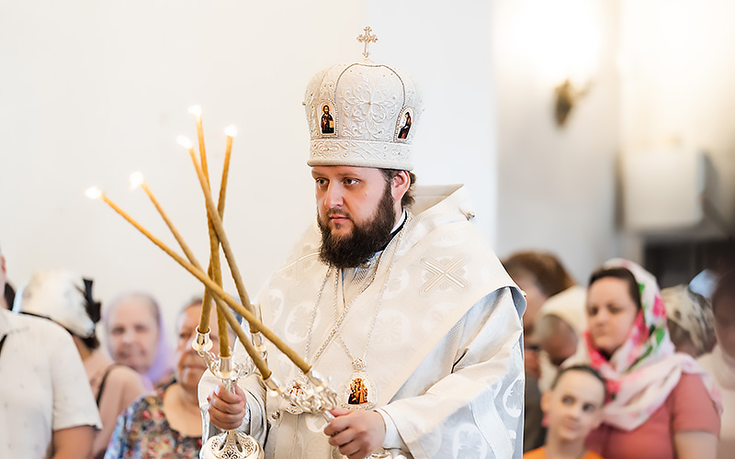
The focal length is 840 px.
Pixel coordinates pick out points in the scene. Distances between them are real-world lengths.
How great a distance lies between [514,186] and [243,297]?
306 centimetres

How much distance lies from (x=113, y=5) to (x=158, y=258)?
1631 mm

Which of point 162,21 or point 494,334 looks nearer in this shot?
point 494,334

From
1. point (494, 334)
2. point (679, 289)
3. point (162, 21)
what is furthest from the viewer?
point (162, 21)

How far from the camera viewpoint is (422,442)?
8.45 feet

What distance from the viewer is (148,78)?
17.4 ft

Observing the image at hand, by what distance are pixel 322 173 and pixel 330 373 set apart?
0.69 meters

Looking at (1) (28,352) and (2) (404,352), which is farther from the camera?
(1) (28,352)

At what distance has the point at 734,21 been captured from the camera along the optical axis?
14.2ft

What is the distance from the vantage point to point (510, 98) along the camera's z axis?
16.7 feet

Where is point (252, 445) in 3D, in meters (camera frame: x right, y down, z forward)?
(-0.36, 0.67, 2.61)

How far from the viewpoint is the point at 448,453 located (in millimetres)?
2613

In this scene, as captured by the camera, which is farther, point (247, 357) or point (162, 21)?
point (162, 21)

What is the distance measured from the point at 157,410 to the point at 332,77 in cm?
252

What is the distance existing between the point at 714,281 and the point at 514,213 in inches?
50.3

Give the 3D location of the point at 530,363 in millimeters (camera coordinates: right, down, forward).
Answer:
(953, 786, 4898)

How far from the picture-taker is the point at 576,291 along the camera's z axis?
484 centimetres

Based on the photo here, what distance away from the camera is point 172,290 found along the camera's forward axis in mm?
5270

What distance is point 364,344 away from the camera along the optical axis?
288 cm

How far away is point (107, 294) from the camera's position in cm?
533

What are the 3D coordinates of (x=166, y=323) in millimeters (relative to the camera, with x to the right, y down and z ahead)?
(-1260, 591, 5262)

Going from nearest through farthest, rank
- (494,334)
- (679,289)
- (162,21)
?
(494,334) → (679,289) → (162,21)

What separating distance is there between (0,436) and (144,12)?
2678 millimetres
